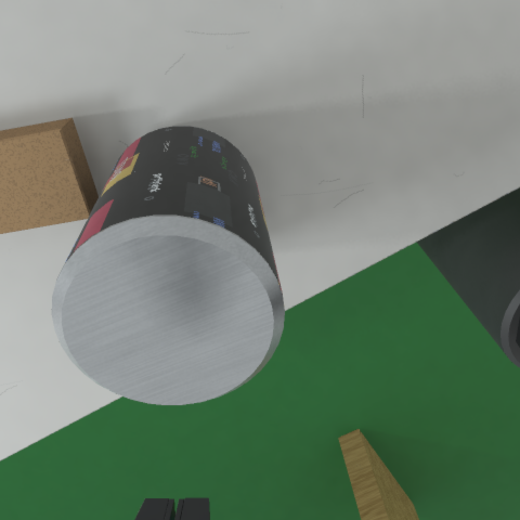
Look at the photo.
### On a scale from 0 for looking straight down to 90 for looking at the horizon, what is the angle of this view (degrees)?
30 deg

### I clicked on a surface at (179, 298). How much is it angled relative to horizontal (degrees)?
0 deg

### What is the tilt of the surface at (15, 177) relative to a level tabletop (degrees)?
0 deg

